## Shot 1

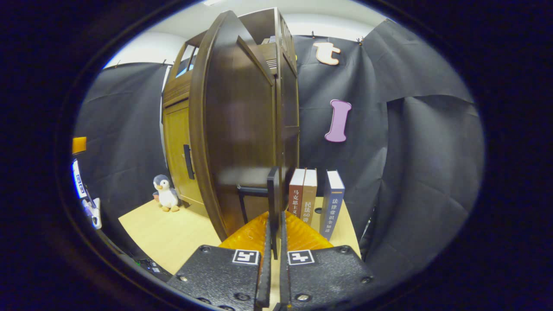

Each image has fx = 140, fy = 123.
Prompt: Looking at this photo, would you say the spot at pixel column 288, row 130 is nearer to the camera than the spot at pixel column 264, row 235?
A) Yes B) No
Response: B)

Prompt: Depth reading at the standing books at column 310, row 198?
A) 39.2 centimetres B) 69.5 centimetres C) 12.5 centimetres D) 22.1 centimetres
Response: A)

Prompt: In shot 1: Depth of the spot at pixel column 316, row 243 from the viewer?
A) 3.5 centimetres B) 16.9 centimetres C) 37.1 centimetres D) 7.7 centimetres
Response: D)

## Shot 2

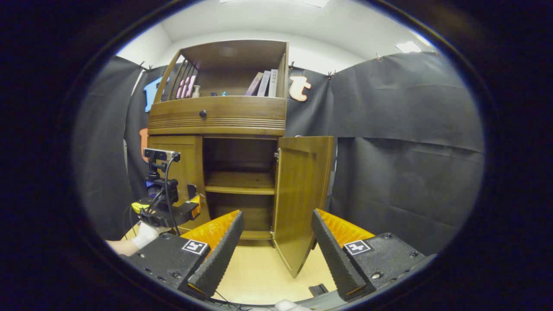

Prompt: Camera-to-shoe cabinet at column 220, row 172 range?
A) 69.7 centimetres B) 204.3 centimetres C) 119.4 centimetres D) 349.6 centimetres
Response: A)

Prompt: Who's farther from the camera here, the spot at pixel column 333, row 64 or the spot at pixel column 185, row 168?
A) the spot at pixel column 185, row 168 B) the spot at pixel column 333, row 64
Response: B)

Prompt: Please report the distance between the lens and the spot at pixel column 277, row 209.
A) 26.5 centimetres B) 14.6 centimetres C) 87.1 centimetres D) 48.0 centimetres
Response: D)

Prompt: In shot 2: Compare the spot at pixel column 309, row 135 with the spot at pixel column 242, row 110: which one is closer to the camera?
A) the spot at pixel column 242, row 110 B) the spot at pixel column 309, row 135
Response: A)

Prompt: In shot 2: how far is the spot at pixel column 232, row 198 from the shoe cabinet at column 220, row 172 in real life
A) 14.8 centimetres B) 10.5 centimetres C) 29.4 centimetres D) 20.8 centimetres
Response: D)

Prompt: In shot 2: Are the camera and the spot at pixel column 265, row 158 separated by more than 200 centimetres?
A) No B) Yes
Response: A)

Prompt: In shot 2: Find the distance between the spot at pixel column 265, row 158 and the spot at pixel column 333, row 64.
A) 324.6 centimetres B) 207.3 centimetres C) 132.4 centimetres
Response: C)

